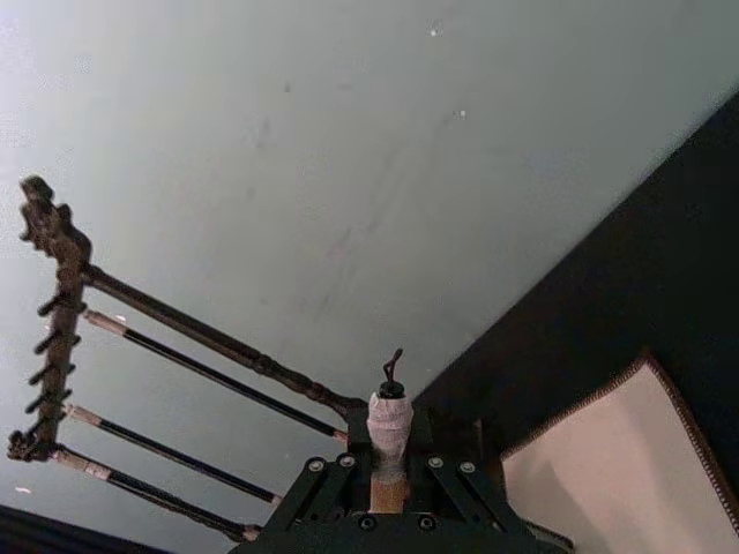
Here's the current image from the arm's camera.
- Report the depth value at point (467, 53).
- approximately 13.1 inches
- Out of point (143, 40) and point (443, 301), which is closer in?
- point (143, 40)
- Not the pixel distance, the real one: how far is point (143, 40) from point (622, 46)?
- approximately 14.2 inches
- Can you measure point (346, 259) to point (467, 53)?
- approximately 8.4 inches
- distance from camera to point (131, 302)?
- approximately 11.1 inches
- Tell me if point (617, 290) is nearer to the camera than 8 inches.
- no
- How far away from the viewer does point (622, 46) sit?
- approximately 12.5 inches
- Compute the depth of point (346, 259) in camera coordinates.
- approximately 18.0 inches
